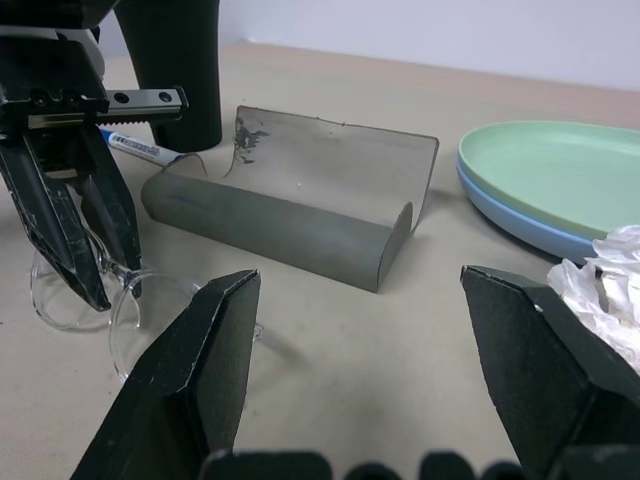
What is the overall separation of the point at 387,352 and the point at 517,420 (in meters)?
0.084

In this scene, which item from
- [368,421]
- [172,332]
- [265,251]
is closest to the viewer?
[172,332]

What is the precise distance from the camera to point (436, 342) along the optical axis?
16.3 cm

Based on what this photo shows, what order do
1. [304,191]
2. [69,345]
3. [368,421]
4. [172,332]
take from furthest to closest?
[304,191] > [69,345] > [368,421] > [172,332]

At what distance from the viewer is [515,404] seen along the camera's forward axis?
7.6 cm

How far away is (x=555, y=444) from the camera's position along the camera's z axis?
0.065 m

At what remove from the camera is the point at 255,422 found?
0.133 meters

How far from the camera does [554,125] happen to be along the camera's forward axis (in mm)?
328

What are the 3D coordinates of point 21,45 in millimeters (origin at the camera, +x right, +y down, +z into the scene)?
(-109, -73, 145)

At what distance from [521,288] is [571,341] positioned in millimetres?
15

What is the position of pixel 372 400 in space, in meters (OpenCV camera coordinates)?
(0.020, 0.057, 0.140)

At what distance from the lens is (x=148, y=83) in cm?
28.6

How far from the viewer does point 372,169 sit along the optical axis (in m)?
0.244

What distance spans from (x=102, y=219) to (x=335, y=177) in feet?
0.465

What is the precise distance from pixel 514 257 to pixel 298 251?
117 millimetres

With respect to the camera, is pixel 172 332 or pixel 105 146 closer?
pixel 172 332

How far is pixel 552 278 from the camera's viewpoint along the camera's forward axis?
165 mm

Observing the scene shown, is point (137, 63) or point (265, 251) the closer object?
point (265, 251)

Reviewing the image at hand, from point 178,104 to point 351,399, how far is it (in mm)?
162

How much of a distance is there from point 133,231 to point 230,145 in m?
0.183

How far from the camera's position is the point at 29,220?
14.5cm

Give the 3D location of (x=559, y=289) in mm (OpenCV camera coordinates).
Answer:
(100, 20, 161)

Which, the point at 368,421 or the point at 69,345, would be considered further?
the point at 69,345
